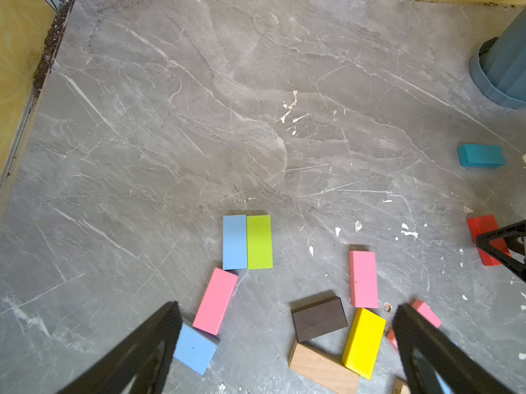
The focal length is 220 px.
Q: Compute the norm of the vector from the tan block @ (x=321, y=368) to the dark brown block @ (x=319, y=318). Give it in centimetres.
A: It's about 4.6 cm.
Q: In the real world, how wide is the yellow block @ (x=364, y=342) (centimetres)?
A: Best guess: 3.6 cm.
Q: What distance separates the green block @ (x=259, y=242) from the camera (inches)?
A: The camera is 10.6 in from the green block @ (x=259, y=242).
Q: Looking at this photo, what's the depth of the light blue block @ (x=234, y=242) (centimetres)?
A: Roughly 26.7 cm from the viewpoint.
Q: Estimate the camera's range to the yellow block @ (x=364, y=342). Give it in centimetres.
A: The depth is 24.8 cm.
